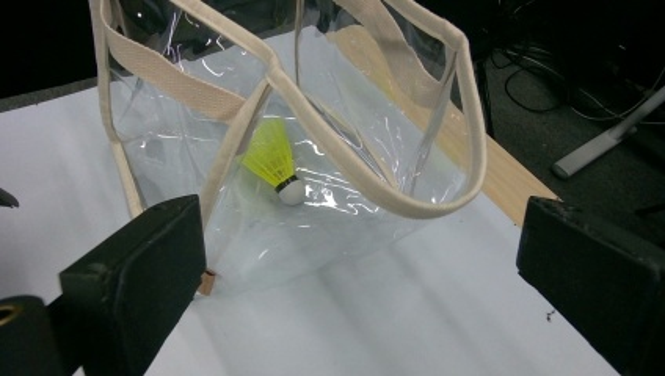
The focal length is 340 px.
The camera sees the point at 549,350 at a depth of 0.293 m.
The point at 653,107 lies at roughly 1.211 m from the camera.
The scene depth at the point at 258,168 is 0.349 m.
